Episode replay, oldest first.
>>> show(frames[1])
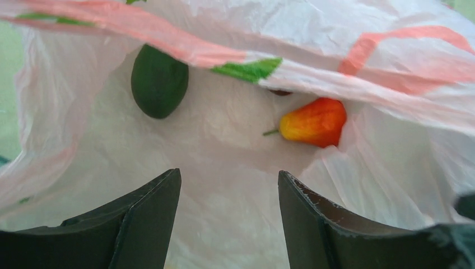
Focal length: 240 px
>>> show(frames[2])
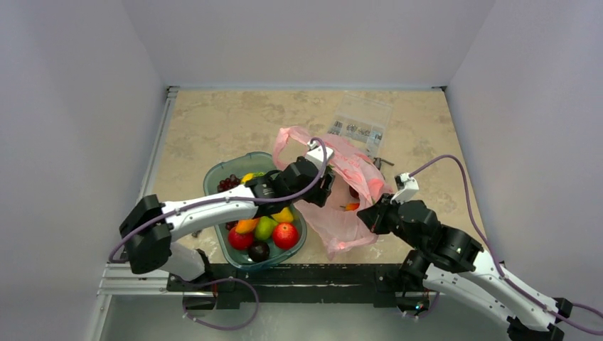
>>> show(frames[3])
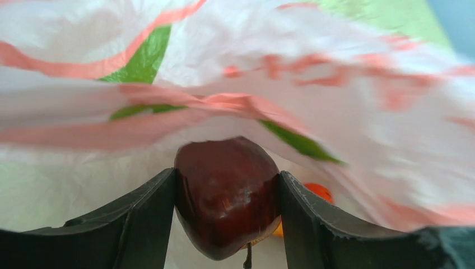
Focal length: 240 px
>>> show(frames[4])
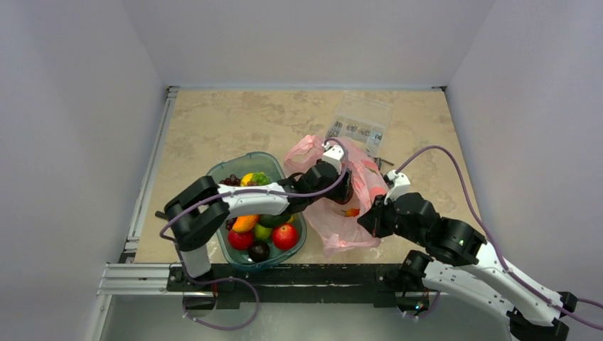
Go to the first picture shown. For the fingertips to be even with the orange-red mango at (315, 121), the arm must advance 4.2 inches.
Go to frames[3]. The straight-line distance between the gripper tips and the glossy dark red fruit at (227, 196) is 1.3 inches.
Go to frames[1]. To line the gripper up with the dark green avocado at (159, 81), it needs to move 2.8 inches left.
